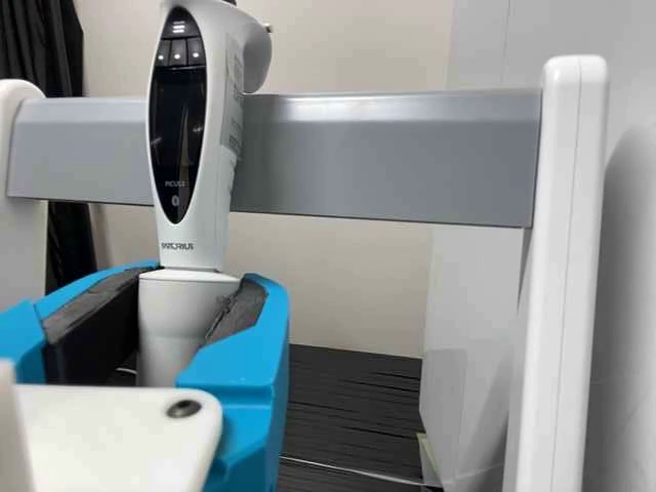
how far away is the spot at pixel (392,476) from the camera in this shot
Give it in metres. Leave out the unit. 0.48
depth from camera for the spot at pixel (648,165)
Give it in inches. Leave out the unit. 6
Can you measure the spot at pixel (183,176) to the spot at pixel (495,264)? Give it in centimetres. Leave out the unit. 23
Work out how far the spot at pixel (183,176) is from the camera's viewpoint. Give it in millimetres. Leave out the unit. 124
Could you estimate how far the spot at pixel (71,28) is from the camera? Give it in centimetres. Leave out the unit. 96
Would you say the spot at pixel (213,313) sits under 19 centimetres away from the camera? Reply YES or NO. YES.
